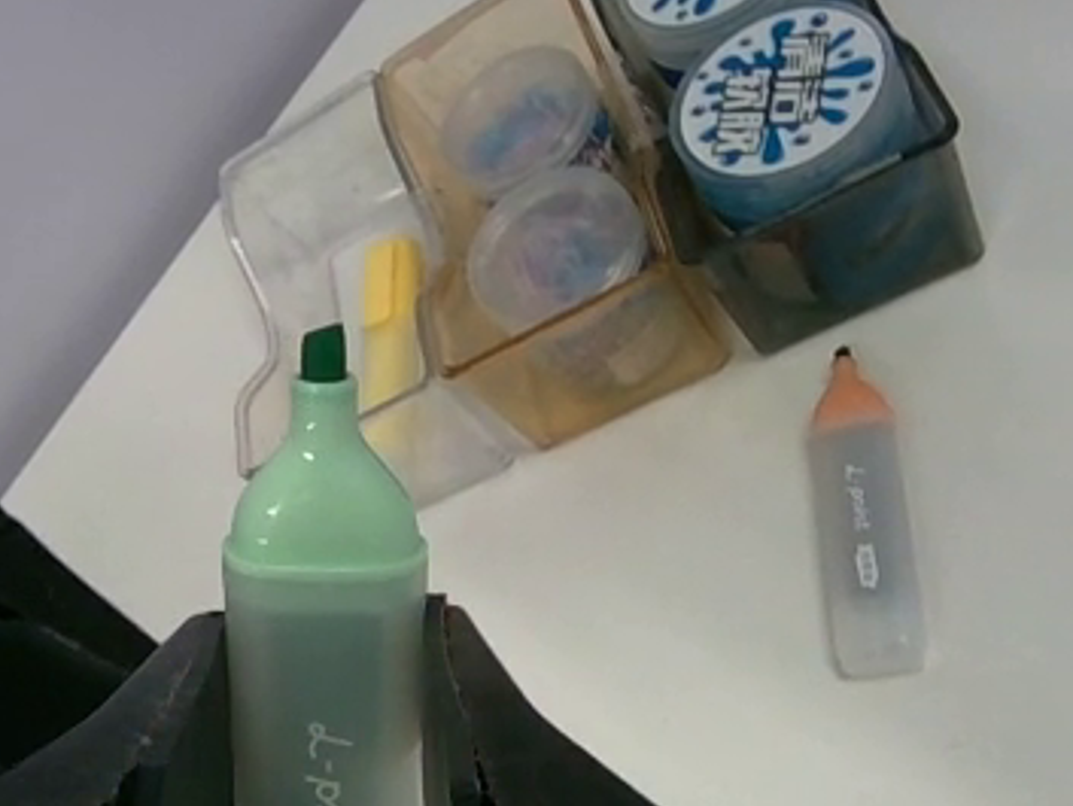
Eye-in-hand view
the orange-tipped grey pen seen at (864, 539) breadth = 0.025 meters
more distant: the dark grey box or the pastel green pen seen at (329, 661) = The dark grey box
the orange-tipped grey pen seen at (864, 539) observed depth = 0.334 meters
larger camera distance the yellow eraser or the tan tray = The yellow eraser
